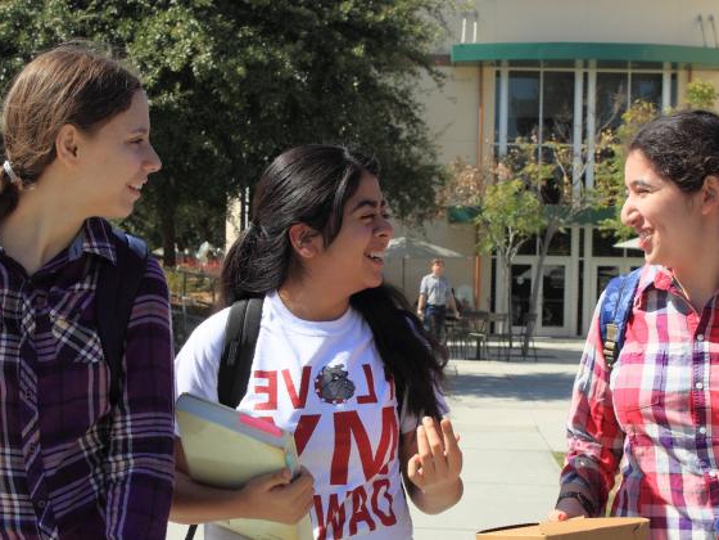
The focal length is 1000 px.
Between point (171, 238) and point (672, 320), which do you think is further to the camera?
point (171, 238)

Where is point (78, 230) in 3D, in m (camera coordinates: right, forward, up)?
(-0.56, 2.00, 0.08)

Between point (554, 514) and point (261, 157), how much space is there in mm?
11246

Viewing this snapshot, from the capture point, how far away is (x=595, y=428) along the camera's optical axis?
261 centimetres

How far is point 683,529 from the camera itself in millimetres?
2321

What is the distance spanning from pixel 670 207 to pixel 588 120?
1047 inches

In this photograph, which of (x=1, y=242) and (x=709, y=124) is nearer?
(x=1, y=242)

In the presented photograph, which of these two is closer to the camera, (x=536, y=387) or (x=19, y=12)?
(x=19, y=12)

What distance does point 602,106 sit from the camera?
28.2 metres

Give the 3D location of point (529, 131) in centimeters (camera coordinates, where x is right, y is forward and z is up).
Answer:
(490, 2864, 398)

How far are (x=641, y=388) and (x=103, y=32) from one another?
11.4 m

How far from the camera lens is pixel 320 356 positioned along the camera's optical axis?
2.45 meters

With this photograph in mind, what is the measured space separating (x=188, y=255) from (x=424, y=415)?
141 feet

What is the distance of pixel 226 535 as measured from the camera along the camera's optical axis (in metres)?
2.37

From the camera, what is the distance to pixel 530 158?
26.4 meters

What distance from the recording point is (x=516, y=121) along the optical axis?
28734 mm

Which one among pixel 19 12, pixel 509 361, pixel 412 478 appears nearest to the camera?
pixel 412 478

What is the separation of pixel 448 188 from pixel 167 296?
80.1ft

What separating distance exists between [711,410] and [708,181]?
1.80 ft

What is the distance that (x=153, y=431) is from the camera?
1.93 meters

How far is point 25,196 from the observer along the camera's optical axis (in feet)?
6.53

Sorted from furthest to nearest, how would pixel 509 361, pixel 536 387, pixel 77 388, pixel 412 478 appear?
pixel 509 361, pixel 536 387, pixel 412 478, pixel 77 388

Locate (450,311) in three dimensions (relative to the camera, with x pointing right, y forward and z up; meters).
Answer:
(1.86, 20.51, -0.86)
